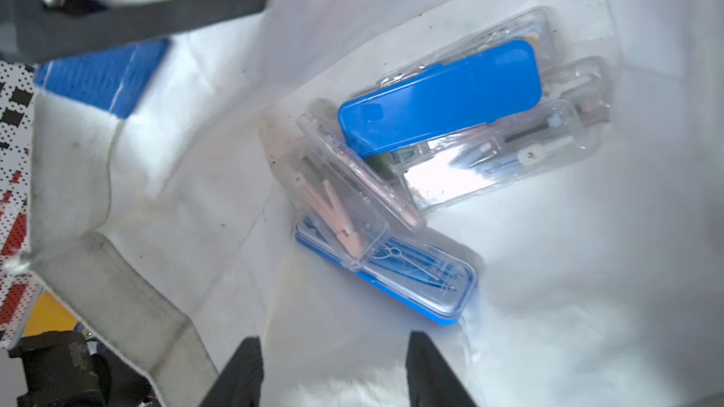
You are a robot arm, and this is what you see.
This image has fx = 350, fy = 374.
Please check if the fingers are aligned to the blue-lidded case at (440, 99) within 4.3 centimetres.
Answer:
Nope
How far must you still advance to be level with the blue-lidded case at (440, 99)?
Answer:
Approximately 20.7 centimetres
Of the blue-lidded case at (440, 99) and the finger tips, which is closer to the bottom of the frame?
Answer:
The finger tips
